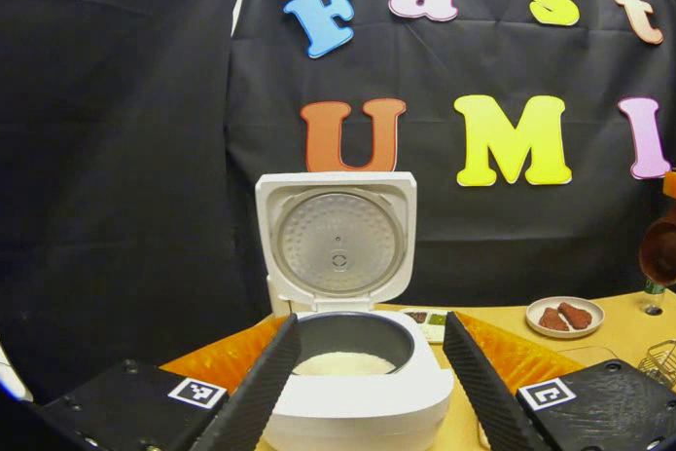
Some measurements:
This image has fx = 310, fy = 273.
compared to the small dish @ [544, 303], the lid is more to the left in this shot.
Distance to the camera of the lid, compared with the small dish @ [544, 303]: closer.
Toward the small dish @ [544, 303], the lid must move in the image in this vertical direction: down.
